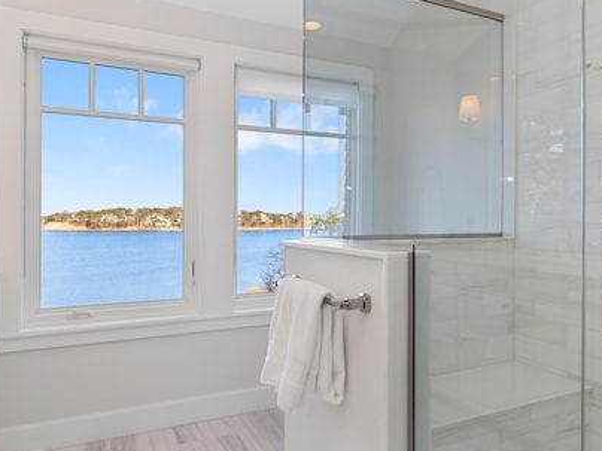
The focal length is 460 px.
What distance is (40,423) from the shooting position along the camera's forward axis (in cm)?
225

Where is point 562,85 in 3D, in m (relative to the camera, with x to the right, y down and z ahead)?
(0.99, -0.52, 1.73)

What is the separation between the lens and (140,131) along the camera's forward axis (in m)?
2.63

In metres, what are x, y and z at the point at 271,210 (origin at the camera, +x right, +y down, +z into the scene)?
(-0.18, -0.09, 2.95)

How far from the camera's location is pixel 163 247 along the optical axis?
2667 mm

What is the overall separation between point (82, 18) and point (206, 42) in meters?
0.62

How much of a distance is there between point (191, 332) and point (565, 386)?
6.18ft

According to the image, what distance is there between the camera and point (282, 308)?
59.1 inches

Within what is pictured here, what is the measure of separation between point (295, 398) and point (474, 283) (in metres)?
0.67

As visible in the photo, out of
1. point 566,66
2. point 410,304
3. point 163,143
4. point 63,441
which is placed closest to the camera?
point 410,304

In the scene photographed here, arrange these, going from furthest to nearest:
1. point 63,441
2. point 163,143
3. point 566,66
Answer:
point 163,143, point 63,441, point 566,66

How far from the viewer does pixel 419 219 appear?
172 cm

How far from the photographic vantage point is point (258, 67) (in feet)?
9.27

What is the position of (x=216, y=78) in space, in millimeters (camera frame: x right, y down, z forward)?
(-479, -838, 2699)

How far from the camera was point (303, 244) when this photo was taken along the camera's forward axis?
5.43 ft

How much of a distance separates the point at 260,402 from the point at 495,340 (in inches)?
66.4

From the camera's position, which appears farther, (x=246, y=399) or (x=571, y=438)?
(x=246, y=399)

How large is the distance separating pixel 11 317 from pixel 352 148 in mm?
1809

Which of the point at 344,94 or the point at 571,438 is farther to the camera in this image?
the point at 344,94

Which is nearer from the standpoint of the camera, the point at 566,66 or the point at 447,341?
the point at 447,341

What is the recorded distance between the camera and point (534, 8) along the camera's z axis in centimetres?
182

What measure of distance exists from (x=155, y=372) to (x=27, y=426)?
0.63 meters

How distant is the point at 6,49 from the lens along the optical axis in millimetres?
2256
